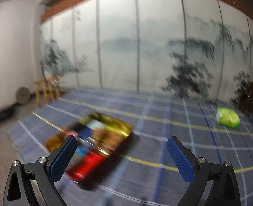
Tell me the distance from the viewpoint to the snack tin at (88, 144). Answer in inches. approximately 10.9 inches
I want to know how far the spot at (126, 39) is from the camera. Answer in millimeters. approximately 1076 millimeters
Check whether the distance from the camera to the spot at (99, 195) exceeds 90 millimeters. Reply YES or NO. YES
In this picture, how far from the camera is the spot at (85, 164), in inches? approximately 9.4 inches
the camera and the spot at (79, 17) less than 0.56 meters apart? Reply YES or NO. NO
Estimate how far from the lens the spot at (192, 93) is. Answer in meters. approximately 1.060 meters
